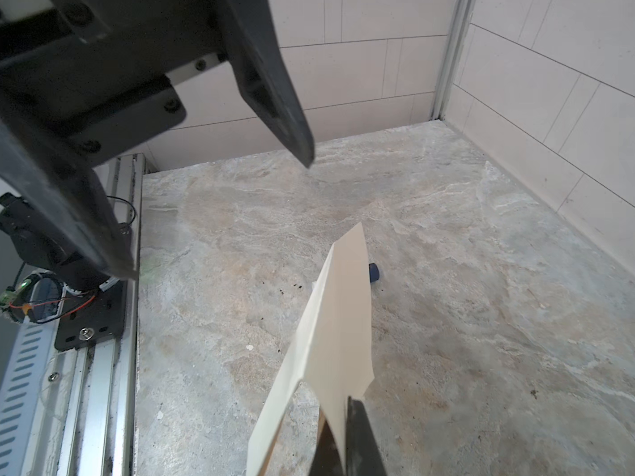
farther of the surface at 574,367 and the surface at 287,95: The surface at 574,367
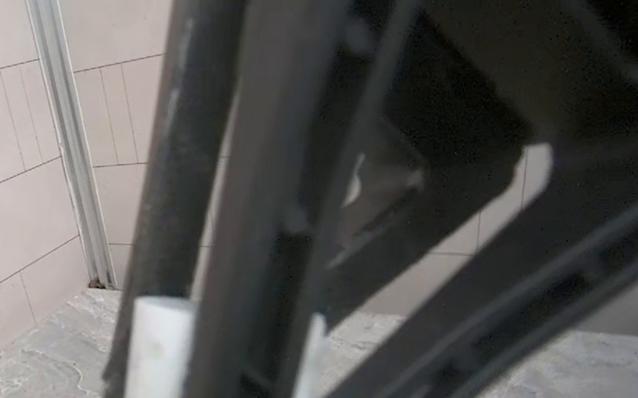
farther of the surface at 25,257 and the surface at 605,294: The surface at 25,257
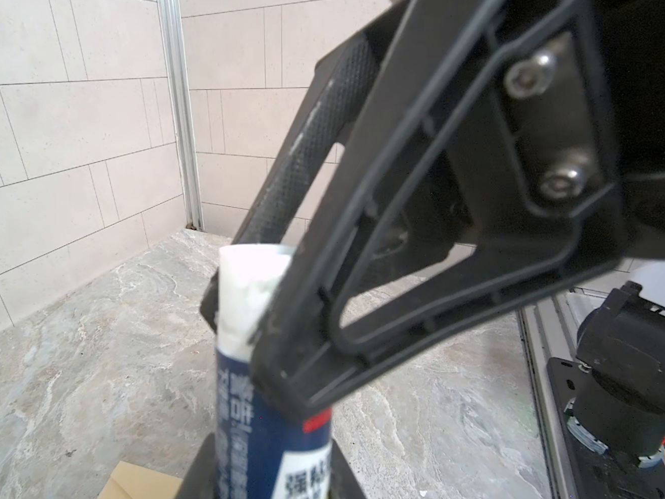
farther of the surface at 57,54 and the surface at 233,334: The surface at 57,54
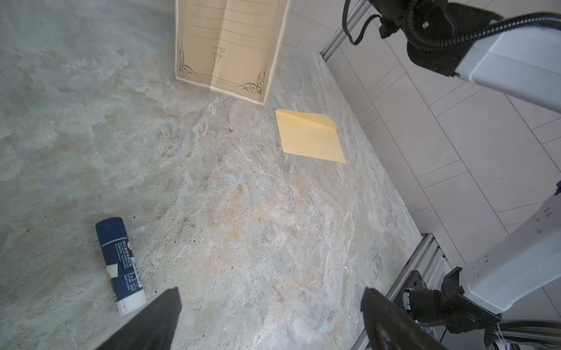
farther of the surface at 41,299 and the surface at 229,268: The surface at 229,268
